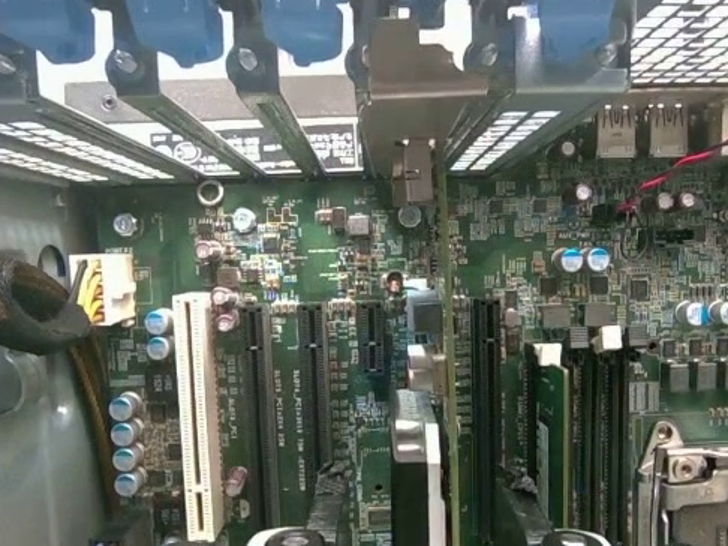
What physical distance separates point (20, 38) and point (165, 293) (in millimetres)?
128

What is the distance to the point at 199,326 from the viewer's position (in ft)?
0.663

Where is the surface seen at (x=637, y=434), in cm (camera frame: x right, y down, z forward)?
(10.1, 6.0, 21.0)

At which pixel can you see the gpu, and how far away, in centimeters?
(417,512), 13.9 centimeters

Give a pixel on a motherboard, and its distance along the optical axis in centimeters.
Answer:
(697,242), 20.8 centimeters

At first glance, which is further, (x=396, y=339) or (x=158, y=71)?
(x=396, y=339)

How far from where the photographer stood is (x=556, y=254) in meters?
0.208

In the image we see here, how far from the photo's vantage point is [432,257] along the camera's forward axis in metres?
0.211

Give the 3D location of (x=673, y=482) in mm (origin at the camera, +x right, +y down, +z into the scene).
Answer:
(114, 77, 207)

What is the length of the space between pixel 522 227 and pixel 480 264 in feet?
0.066

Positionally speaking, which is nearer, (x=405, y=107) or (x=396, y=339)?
(x=405, y=107)

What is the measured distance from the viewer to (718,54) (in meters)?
0.147

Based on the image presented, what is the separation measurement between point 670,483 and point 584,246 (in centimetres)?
9.4

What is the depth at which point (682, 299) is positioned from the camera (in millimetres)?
209

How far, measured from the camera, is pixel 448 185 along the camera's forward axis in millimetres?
211

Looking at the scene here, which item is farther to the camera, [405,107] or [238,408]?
[238,408]

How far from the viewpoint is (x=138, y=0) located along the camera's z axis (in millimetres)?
88

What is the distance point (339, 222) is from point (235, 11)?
11.6cm

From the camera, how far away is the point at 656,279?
20.9 cm
